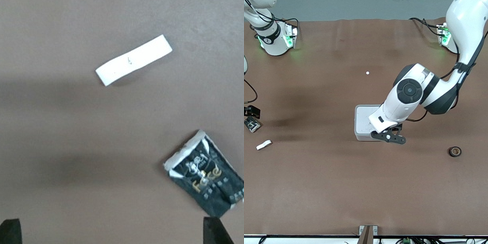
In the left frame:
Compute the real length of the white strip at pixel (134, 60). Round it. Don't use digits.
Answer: three inches
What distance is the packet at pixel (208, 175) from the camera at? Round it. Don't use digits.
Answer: eleven inches
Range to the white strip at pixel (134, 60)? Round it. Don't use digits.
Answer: eleven inches
